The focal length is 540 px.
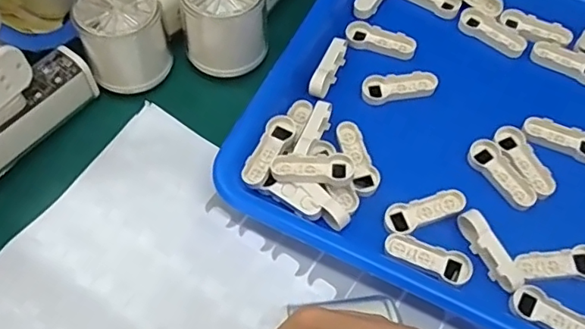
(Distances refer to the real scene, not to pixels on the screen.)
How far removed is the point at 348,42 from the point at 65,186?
0.22 m

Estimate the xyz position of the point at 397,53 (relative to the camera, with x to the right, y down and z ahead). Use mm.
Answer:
(75, -79, 388)

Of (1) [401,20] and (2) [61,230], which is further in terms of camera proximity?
(1) [401,20]

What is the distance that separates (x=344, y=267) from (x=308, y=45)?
0.15m

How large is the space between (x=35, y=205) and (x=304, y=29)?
0.21 meters

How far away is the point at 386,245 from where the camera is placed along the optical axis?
12.77 inches

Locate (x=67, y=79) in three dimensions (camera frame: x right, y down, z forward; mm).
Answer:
(-148, -56, 358)

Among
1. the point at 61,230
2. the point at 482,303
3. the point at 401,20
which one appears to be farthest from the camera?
the point at 401,20

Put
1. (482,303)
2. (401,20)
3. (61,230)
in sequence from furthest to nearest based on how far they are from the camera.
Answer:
(401,20), (61,230), (482,303)

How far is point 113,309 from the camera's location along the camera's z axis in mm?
321

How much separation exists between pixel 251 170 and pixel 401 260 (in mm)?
105

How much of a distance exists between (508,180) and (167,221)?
0.22 m

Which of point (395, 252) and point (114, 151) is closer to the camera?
point (395, 252)

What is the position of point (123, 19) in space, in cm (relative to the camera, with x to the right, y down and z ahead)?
(-10.7, -9.2, 34.4)

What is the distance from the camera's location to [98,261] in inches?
13.18

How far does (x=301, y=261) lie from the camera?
328 millimetres

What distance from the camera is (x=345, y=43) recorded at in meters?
0.39

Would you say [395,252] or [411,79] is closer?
[395,252]

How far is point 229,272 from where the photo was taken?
328 mm

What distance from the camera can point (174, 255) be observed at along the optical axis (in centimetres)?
33.5

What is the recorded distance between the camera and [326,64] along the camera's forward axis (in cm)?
37.1

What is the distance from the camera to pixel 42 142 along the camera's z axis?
36.4 centimetres

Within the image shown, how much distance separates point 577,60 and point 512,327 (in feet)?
0.64
